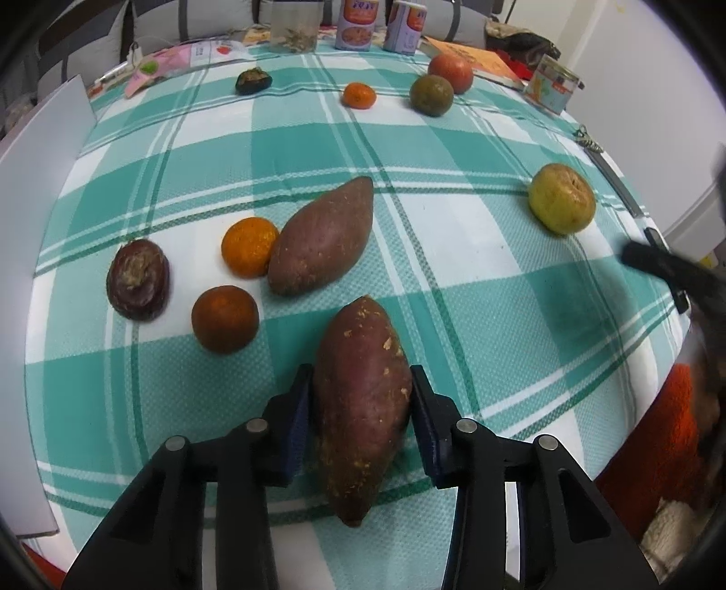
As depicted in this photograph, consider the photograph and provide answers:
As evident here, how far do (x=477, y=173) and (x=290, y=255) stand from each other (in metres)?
0.190

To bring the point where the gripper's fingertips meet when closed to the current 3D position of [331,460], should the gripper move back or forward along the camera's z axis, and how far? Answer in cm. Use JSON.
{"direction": "back", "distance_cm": 4.7}

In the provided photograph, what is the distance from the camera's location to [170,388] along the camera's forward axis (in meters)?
0.110

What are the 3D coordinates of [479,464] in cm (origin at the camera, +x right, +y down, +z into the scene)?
(3.2, 4.3, 6.0)

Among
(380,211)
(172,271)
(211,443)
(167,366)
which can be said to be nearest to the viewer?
(211,443)

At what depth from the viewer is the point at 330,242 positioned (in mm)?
121

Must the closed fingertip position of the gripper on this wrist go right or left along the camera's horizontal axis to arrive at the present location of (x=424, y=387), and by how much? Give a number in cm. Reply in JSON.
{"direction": "right", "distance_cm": 2.4}

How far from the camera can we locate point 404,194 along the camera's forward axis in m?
0.183

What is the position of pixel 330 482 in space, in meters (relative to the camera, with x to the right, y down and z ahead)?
(-0.010, 0.063, 0.082)

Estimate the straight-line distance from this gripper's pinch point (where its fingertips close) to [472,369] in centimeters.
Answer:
6.0

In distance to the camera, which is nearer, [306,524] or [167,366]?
[306,524]

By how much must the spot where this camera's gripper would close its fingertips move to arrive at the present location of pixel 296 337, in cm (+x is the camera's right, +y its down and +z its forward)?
(-3.0, -1.7, 0.1)

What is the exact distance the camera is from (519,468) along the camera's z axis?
0.206ft

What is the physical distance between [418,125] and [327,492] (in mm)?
295

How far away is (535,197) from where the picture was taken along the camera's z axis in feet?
0.620

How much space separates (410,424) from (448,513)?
54 mm

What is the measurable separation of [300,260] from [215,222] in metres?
0.081

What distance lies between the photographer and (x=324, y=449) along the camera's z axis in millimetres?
88

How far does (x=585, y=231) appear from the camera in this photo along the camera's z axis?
215mm

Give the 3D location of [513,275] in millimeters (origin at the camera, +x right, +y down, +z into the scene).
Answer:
(104, -17, 169)

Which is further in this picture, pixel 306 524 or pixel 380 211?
pixel 380 211

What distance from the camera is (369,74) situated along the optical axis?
0.943 feet

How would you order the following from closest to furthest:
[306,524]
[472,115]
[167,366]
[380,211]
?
[306,524] < [167,366] < [380,211] < [472,115]

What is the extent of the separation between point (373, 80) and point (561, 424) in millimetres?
404

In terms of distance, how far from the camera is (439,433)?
7.5 cm

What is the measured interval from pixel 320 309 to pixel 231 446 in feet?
0.277

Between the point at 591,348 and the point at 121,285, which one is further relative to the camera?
the point at 591,348
